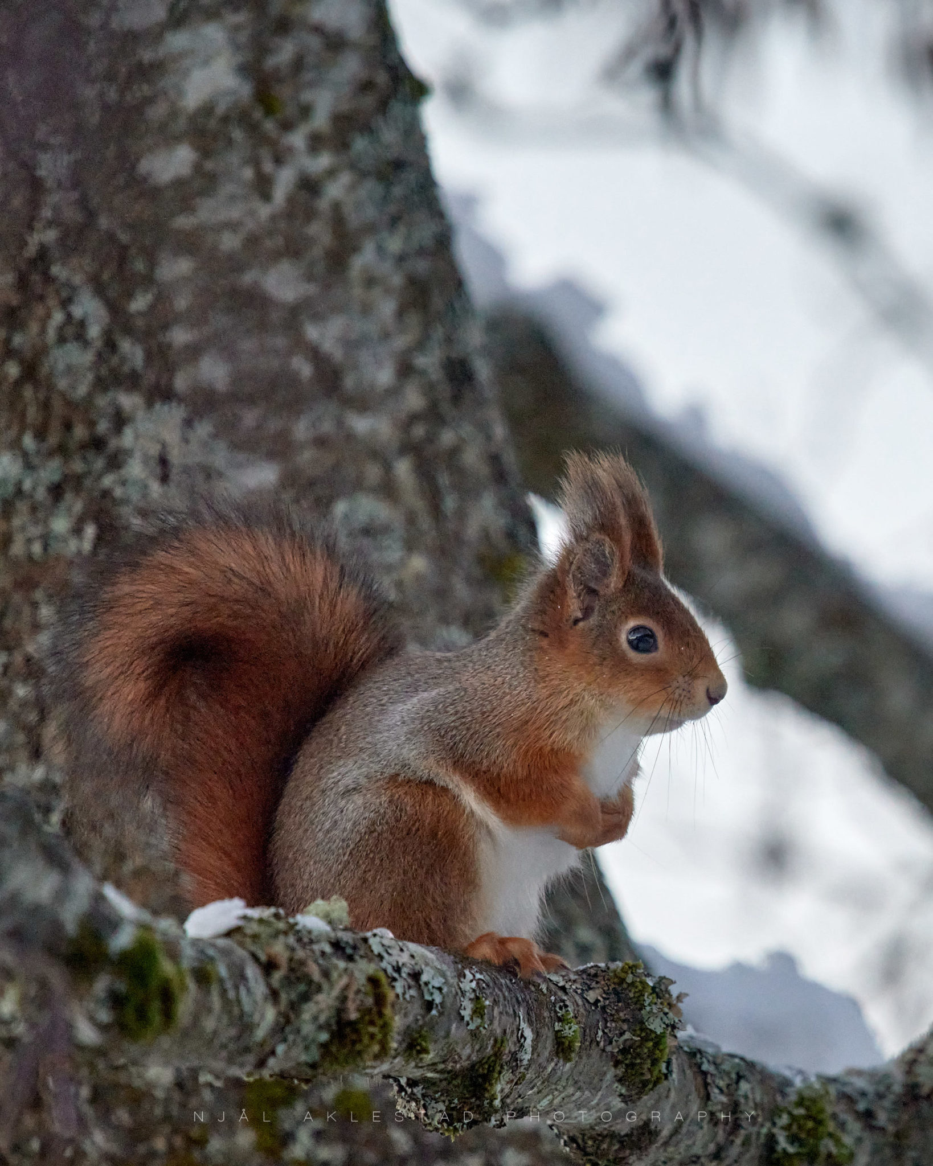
Comparing point (662, 430) and the red squirrel at pixel (380, 716), the smaller distance from the camera belongs to the red squirrel at pixel (380, 716).
Going straight from point (266, 561) to the red squirrel at pixel (380, 716) covers 6 cm.
Straight-line distance, point (7, 308) to point (662, 430): 28 cm.
The camera is separated from point (7, 308) by 62 cm.
In camera coordinates, point (164, 654) has a depth of 53 cm.
